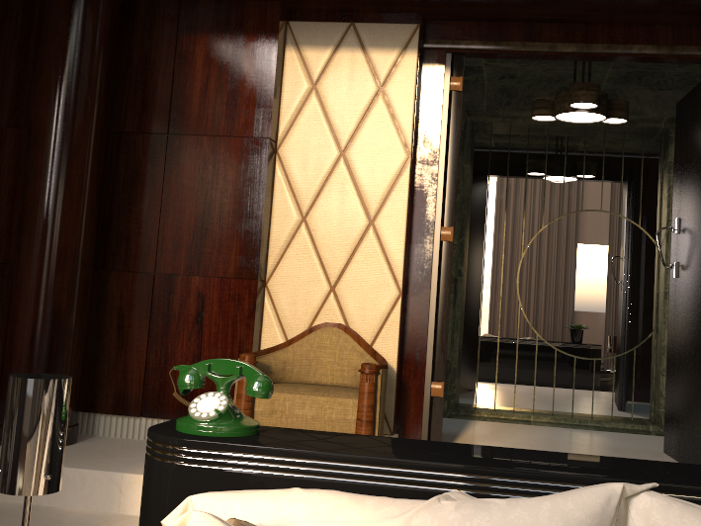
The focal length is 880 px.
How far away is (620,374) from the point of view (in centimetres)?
536

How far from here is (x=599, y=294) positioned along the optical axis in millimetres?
5411

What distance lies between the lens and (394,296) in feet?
12.2

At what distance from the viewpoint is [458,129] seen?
3.89 m

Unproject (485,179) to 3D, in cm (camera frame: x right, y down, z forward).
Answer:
(87, -54, 559)

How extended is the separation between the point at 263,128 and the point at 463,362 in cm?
240

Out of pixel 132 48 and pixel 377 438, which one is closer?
pixel 377 438

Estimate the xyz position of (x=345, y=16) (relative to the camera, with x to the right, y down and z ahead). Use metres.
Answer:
(-0.02, -1.10, 3.87)

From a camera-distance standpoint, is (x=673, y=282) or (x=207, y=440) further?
(x=673, y=282)

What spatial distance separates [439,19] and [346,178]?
84cm

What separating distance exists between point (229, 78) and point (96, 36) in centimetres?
57

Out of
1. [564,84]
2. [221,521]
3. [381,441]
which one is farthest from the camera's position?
[564,84]

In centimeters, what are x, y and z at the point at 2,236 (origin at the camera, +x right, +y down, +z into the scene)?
(-153, -12, 396)

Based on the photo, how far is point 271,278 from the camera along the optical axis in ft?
12.5

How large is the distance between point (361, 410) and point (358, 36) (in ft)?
5.43

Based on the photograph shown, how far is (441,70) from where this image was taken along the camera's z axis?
387 cm

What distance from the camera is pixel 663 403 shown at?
5.11 m

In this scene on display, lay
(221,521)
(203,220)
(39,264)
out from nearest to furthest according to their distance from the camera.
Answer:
(221,521) < (39,264) < (203,220)

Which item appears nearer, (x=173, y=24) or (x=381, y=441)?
(x=381, y=441)

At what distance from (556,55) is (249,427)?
8.99 ft

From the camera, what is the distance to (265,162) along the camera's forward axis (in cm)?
376

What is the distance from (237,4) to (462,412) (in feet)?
9.16

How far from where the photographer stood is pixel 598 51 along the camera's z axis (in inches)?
147
